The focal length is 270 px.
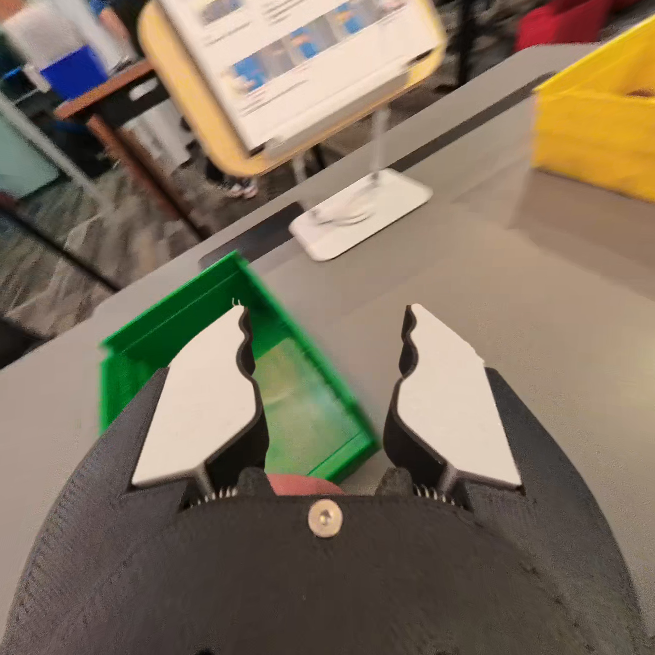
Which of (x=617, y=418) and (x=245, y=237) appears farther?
(x=245, y=237)

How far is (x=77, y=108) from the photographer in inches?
43.96

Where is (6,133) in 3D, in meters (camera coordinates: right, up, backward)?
(-4.940, 2.988, -4.227)

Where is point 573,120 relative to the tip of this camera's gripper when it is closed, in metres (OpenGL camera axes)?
(0.302, 0.245, -0.195)

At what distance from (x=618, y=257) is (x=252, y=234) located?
571mm

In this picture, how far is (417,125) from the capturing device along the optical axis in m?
0.620

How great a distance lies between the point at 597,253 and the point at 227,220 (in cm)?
232.6

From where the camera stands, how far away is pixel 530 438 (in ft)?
0.219

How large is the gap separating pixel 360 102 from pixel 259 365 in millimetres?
363

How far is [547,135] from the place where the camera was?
0.376 metres

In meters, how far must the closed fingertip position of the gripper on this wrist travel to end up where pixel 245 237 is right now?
0.512

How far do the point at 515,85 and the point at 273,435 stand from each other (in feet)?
2.711

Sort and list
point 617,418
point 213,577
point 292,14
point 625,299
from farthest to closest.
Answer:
point 292,14 → point 625,299 → point 617,418 → point 213,577

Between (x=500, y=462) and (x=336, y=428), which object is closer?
(x=500, y=462)

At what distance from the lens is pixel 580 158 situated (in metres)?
0.359

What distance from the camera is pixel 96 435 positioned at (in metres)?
0.406

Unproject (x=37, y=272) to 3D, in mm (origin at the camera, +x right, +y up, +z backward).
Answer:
(-3074, 583, -2908)

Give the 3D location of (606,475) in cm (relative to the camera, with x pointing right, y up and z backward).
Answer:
(21.3, -11.3, -20.9)

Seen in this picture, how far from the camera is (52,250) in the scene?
136.8 centimetres

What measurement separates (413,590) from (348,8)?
540 millimetres

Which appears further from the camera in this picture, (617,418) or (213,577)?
(617,418)

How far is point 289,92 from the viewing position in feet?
1.149

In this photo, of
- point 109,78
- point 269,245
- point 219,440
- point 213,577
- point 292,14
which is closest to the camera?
point 213,577

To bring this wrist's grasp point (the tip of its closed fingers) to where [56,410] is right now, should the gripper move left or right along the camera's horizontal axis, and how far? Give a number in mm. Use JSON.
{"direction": "left", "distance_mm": 464}

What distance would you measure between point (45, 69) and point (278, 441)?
1.657 m

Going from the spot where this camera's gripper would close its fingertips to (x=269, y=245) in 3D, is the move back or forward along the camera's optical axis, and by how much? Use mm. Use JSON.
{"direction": "forward", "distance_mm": 397}

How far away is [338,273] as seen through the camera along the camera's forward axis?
17.04 inches
